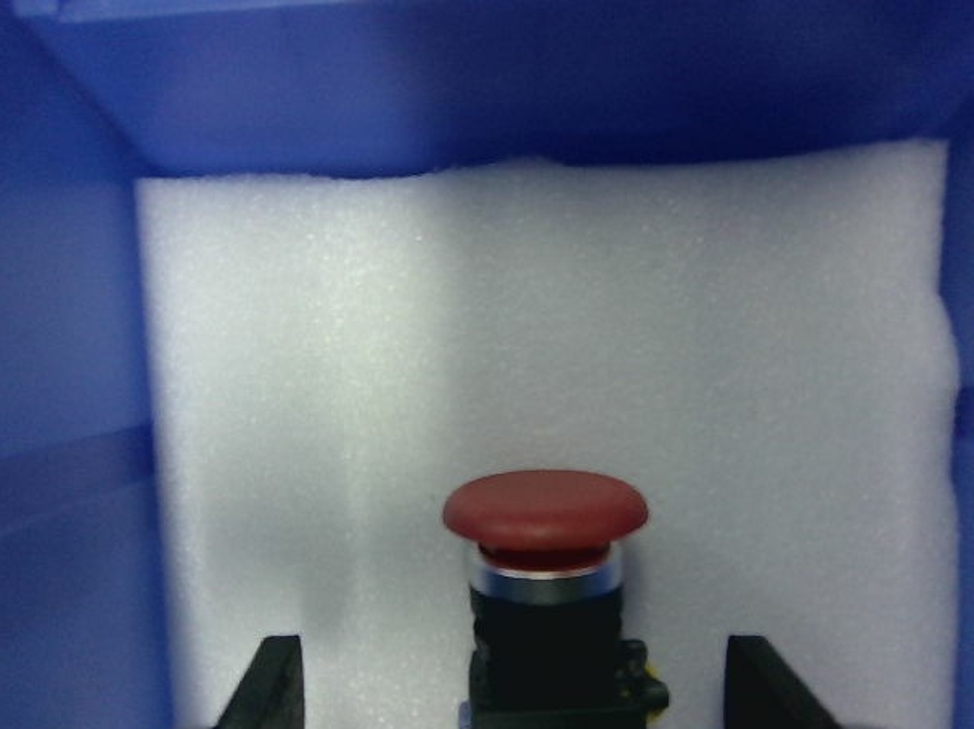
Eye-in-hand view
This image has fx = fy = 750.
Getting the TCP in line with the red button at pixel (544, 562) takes 0 centimeters right and 3 centimeters up.
